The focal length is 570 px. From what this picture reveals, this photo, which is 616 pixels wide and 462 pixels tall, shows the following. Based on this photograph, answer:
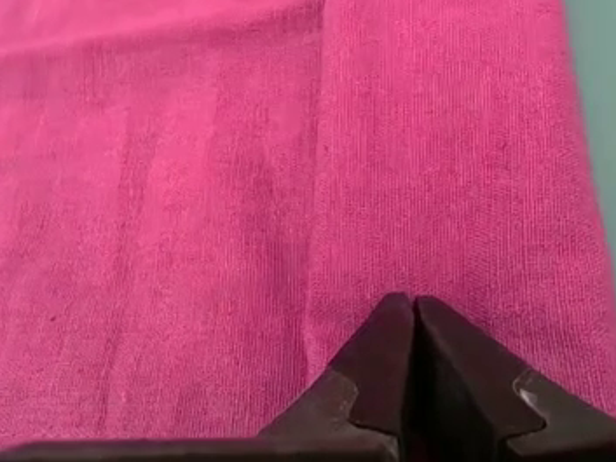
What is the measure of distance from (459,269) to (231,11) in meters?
0.094

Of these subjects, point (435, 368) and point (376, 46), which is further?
point (376, 46)

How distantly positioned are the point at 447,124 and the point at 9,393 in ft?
0.385

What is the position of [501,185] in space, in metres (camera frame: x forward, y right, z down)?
(0.113, 0.040, -0.009)

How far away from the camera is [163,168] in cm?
14.4

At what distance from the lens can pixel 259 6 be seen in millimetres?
151

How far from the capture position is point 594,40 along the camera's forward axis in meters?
0.121

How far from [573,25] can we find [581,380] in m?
0.080

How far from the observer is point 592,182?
11.0 centimetres

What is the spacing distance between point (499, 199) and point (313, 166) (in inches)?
1.70

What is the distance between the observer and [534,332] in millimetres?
103

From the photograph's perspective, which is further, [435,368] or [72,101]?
[72,101]

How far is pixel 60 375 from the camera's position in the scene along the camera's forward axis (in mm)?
134

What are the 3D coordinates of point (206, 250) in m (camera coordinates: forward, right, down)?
(0.133, -0.023, 0.004)

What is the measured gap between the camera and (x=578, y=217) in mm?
106

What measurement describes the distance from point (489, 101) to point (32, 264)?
116 millimetres

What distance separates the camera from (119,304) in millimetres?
135

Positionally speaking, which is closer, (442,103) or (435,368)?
(435,368)

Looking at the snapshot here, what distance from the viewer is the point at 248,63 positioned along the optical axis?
14.8 centimetres

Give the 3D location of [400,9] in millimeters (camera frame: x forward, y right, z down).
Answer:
(134, 22, -53)
